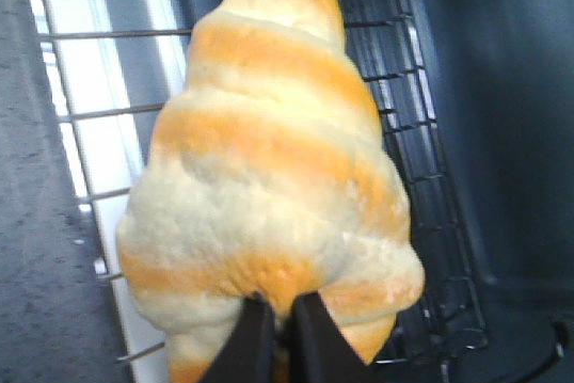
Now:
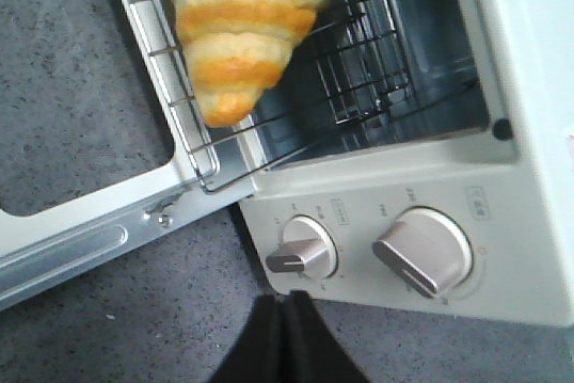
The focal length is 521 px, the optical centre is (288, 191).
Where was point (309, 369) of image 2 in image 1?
on the gripper
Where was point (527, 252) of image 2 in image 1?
out of view
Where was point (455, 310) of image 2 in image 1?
out of view
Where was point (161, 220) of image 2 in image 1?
out of view
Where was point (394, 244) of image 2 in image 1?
out of view
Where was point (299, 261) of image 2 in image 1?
out of view
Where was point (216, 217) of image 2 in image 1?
out of view
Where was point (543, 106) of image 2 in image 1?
out of view
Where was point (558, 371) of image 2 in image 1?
out of view
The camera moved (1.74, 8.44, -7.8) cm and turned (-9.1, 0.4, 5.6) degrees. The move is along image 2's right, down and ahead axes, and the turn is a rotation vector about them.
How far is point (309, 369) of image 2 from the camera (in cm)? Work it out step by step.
Match in image 1: it moves with the camera, so can't triangulate
Estimated depth ~ 8.2 cm
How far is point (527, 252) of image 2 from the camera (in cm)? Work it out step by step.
Match in image 1: out of view, so can't triangulate
Estimated depth ~ 20.9 cm
